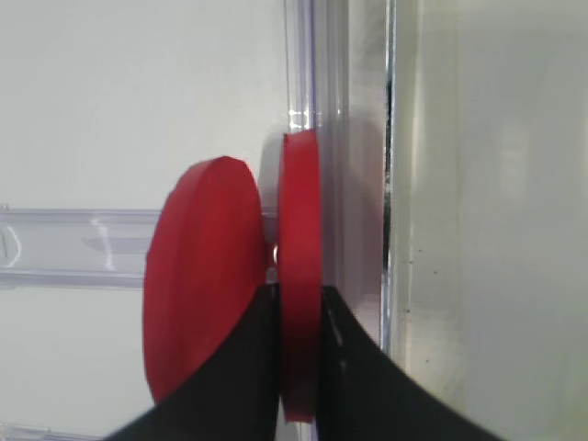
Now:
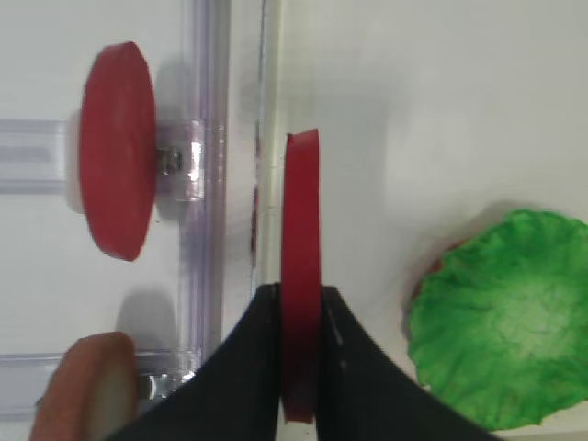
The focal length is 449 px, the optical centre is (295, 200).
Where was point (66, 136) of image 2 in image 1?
hidden
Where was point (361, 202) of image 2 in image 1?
[538, 309]
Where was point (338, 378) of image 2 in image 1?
on the gripper
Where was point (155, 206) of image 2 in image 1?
hidden
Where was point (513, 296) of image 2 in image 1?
out of view
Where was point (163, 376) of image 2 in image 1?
out of view
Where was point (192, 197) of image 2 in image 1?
hidden
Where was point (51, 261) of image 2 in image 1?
hidden
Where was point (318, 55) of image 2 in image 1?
[476, 114]
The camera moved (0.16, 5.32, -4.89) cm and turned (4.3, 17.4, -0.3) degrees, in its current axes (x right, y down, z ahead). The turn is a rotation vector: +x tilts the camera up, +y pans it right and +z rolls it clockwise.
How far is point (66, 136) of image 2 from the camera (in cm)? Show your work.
Match in image 1: hidden, so can't triangulate
Estimated depth: about 21.2 cm
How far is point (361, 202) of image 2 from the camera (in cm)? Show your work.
Match in image 1: (538, 309)
Lens distortion: small
Corrected for the turn = (538, 309) rotated by (-4.3, -17.4, 0.3) degrees = (385, 333)
Disparity in y = 333 - 202 = 131 px
Pixels from centre = 333 - 200 = 133 px
Depth = (focal length * move down - pixels from centre * move ahead) / disparity = (449 * 5.32 - 133 * (-4.89)) / 131 = (2388.68 - (-650.37)) / 131 = 3039.05 / 131 = 23.2 cm
